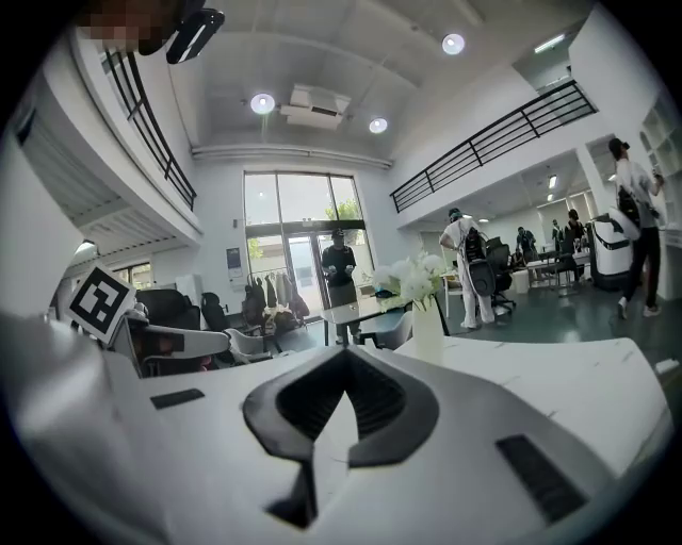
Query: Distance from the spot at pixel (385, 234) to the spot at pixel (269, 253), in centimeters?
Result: 354.0 centimeters.
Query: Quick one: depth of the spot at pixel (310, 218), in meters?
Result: 4.479 meters.
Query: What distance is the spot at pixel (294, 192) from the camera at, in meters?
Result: 4.402 meters.
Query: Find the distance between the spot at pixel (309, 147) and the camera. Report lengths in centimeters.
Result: 391.7 centimeters.
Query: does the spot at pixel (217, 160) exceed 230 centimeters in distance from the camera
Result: Yes.
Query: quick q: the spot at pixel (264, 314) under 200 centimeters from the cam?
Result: No.
